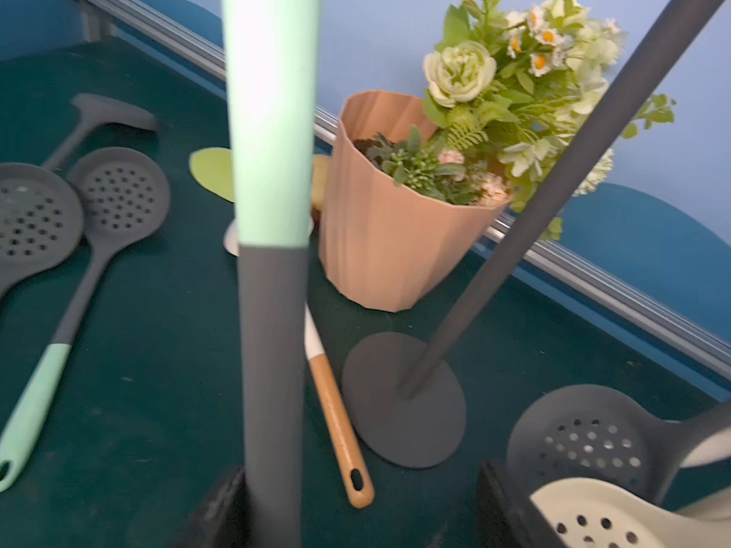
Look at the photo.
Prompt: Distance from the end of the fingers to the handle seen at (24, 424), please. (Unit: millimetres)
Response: About 335 mm straight-line.

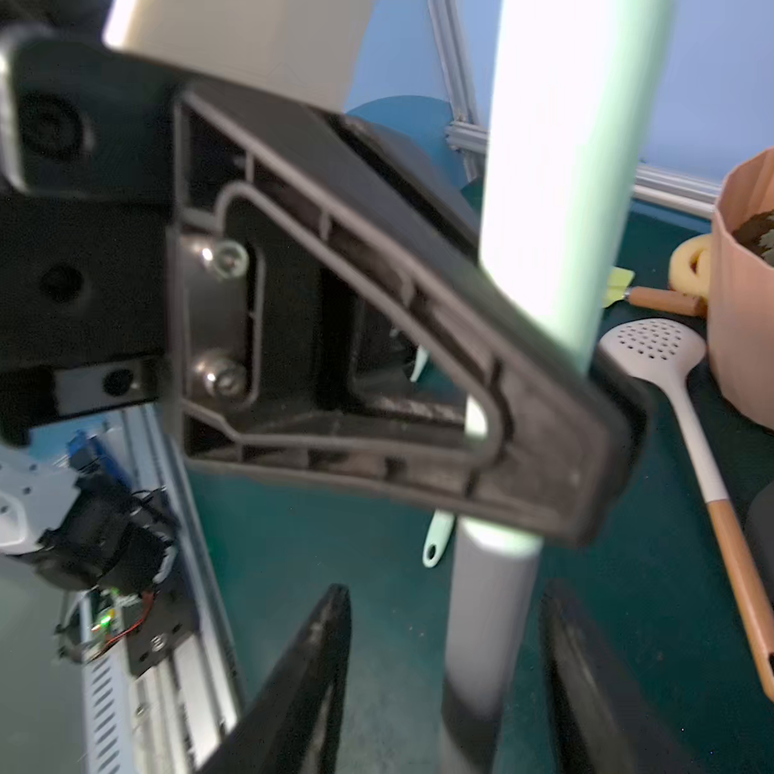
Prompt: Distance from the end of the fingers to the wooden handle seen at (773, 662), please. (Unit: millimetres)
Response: About 343 mm straight-line.

